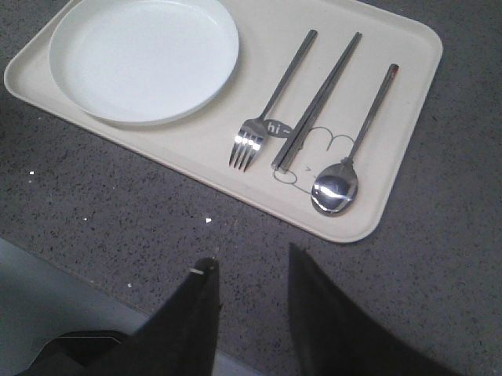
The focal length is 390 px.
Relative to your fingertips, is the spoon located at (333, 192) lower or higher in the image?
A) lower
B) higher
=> B)
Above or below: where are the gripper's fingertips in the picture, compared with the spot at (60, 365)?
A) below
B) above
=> B)
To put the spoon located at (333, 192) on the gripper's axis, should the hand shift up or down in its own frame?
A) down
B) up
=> A)
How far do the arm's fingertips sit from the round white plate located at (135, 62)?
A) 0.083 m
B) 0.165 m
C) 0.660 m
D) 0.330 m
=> D)
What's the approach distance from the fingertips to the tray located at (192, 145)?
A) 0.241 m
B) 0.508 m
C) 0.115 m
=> A)
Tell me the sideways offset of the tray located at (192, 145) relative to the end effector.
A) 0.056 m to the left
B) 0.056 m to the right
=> A)
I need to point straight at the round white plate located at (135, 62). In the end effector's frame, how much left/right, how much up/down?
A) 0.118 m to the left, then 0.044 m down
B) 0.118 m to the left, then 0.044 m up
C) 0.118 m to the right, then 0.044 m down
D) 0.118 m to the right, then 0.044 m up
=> B)
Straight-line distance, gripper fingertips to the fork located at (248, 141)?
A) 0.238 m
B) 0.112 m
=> A)
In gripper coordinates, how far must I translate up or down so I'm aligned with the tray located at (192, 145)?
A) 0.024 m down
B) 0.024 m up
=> A)
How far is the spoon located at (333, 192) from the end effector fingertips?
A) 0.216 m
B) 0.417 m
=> A)
